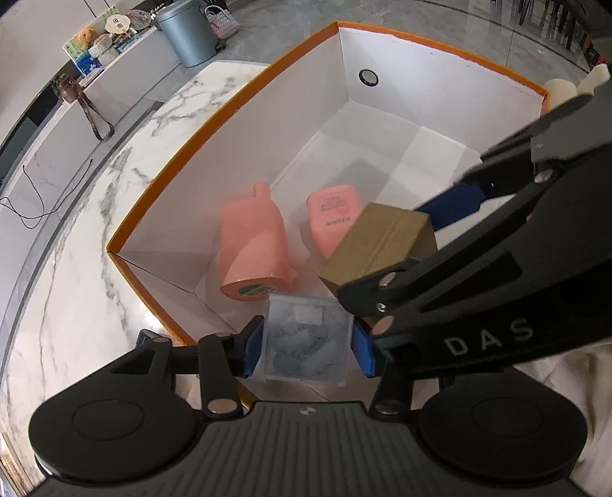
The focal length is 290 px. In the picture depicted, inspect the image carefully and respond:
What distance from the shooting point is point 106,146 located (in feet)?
3.643

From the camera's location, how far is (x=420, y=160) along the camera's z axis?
0.254m

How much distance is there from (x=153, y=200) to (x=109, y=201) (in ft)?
0.828

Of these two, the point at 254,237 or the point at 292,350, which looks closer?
the point at 292,350

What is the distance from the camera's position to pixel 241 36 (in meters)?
1.253

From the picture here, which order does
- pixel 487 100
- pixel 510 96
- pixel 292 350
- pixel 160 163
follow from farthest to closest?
pixel 160 163, pixel 487 100, pixel 510 96, pixel 292 350

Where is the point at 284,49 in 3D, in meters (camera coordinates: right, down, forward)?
(-0.107, -0.960, 1.083)

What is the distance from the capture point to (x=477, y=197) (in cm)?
11.4

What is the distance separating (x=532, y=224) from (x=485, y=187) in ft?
0.239

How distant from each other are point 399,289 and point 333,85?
0.855 ft

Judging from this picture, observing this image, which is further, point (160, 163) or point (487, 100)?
point (160, 163)

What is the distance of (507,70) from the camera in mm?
147

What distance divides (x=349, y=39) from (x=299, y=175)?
0.150 metres

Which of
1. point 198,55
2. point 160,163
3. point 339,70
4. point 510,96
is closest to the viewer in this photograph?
point 510,96

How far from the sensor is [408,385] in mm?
67

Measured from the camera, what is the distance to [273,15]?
1315 mm

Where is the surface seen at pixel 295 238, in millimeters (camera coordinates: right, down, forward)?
(-10, -14, 247)

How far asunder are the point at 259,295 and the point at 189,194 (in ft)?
0.300

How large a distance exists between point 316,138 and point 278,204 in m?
0.087

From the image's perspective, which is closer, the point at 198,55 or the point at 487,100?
the point at 487,100

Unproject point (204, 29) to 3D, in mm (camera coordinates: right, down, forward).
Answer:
(-530, -1160, 1054)

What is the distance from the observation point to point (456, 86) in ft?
0.646

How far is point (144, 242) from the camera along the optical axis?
0.175 meters
